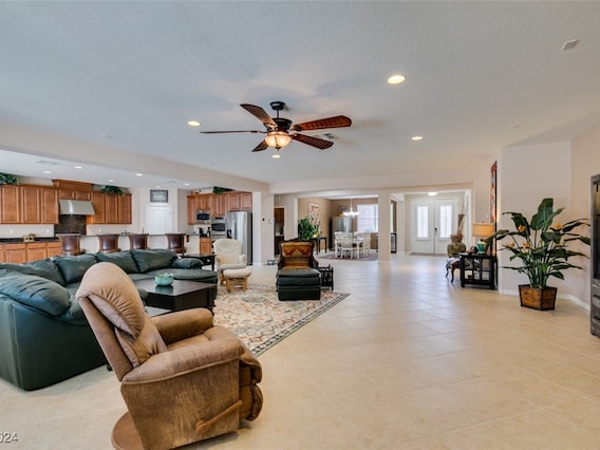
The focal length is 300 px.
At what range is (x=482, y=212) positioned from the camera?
7.17m

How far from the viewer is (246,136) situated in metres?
4.34

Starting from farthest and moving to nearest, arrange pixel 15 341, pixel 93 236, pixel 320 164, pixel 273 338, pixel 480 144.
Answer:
pixel 93 236
pixel 320 164
pixel 480 144
pixel 273 338
pixel 15 341

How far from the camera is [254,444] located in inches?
68.5

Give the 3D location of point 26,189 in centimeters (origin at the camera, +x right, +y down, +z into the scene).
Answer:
(-670, -87, 730)

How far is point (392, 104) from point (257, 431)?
10.3 ft

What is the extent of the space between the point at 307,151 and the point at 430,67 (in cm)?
299

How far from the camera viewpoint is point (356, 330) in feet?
11.7

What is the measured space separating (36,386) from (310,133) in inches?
151

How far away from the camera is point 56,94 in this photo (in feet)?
9.53

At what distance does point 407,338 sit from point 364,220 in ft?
36.4

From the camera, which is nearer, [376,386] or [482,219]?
[376,386]

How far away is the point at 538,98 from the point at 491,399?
2.91 m

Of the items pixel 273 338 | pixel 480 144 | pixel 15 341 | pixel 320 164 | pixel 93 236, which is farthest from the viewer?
pixel 93 236

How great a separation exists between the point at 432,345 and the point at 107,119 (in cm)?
449

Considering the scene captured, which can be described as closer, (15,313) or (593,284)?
(15,313)

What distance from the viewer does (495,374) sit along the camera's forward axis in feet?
8.24

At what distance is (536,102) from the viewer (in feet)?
10.6

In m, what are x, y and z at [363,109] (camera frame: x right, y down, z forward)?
(0.71, -1.28, 3.36)

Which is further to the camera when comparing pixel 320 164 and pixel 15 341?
pixel 320 164

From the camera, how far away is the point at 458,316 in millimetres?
4074

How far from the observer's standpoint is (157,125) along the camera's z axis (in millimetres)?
3822

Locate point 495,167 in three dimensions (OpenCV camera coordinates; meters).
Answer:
(3.68, -1.08, 5.73)
